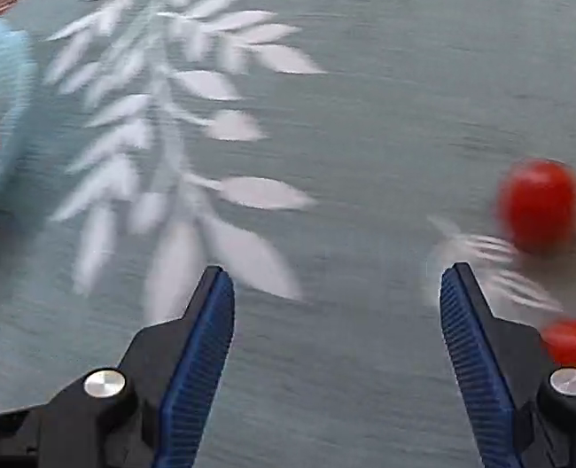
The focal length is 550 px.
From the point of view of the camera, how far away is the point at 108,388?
0.264 ft

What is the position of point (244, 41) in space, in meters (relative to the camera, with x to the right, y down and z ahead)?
(-0.025, -0.105, 0.287)

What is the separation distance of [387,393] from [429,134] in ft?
0.358

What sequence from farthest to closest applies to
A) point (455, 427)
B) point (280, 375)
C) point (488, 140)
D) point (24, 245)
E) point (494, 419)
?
1. point (24, 245)
2. point (488, 140)
3. point (280, 375)
4. point (455, 427)
5. point (494, 419)

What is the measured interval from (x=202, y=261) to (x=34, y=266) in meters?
0.083

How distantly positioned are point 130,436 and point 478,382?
0.192 ft

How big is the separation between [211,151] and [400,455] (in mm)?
154

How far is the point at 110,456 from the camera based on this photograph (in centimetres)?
7.1

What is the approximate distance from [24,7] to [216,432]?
1.275 feet

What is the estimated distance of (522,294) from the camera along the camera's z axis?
0.545 ft

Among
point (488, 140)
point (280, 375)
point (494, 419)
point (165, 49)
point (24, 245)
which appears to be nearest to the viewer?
point (494, 419)

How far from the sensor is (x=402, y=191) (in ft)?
0.667

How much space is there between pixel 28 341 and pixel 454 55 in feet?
0.745

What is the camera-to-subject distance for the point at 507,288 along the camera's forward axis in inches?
6.65

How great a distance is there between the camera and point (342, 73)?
0.252m

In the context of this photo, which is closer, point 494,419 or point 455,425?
point 494,419

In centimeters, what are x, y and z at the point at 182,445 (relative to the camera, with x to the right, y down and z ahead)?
(-1.7, 3.3, 8.0)

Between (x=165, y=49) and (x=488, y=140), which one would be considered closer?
(x=488, y=140)

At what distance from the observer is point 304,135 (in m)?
0.234

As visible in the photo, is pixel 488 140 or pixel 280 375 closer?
pixel 280 375

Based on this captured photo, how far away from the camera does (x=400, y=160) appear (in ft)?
0.696

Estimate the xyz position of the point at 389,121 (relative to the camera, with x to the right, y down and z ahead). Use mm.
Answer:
(43, -47, 226)

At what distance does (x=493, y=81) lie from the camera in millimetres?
223
